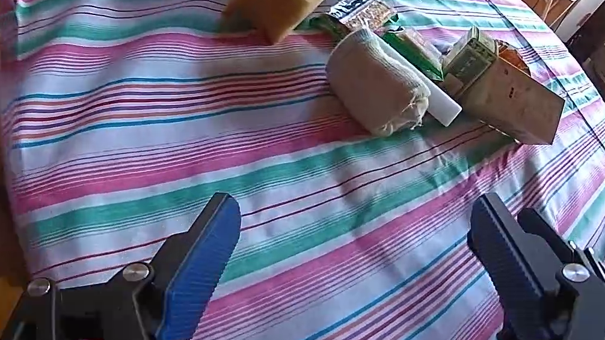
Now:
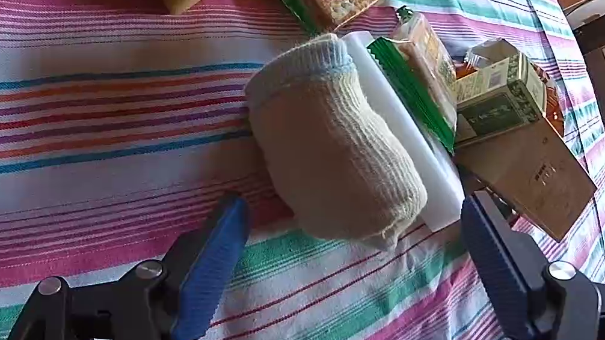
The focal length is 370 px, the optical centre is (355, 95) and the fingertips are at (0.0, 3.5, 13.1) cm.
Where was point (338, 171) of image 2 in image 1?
[379, 79]
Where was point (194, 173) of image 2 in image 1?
[307, 113]
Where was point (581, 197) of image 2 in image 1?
[554, 106]
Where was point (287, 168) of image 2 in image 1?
[353, 96]
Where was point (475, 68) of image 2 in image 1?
[453, 49]
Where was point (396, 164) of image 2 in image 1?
[406, 72]
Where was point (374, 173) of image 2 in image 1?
[398, 75]
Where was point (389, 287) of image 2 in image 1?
[433, 172]
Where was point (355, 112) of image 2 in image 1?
[381, 54]
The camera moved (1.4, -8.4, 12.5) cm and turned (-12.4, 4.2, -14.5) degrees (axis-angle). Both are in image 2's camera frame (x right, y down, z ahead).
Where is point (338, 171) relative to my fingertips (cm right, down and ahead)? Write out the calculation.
Match in image 1: (379, 79)
Lens distortion: small
Corrected for the turn = (379, 79) rotated by (12.4, -4.2, 14.5) degrees = (366, 1)
Disparity in y = 1 − 171 = -170 px
Pixels from centre = 1 − 95 = -94 px
Depth = (focal length × move down − pixels from centre × move ahead) / disparity = (370 × (-8.4) − (-94) × 12.5) / (-170) = (-3108 − (-1175)) / (-170) = -1933 / (-170) = 11.4 cm
Right of the camera = (x − centre x) × depth / focal length = (338 − 355) × 11.4 / 370 = -0.5 cm
Down from the camera = (y − centre y) × depth / focal length = (171 − 95) × 11.4 / 370 = 2.3 cm
Offset = (right, down, depth) − fingertips = (-0.5, 2.3, 11.4) − (0.0, 3.5, 13.1) = (-0.5, -1.2, -1.7) cm
Between the fingers? maybe
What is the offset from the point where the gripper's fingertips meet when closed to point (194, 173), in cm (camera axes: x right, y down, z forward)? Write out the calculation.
Match in image 1: (307, 113)
Lens distortion: significant, but it mostly cancels in the depth
Corrected for the turn = (307, 113) rotated by (12.4, -4.2, 14.5) degrees = (285, 16)
Disparity in y = 16 − 173 = -157 px
Pixels from centre = 16 − 95 = -79 px
Depth = (focal length × move down − pixels from centre × move ahead) / disparity = (370 × (-8.4) − (-79) × 12.5) / (-157) = (-3108 − (-987.5)) / (-157) = -2120.5 / (-157) = 13.5 cm
Right of the camera ≈ -6.4 cm
Down from the camera ≈ 3.1 cm
Offset = (right, down, depth) − fingertips = (-6.4, 3.1, 13.5) − (0.0, 3.5, 13.1) = (-6.4, -0.4, 0.4) cm
Between the fingers? no
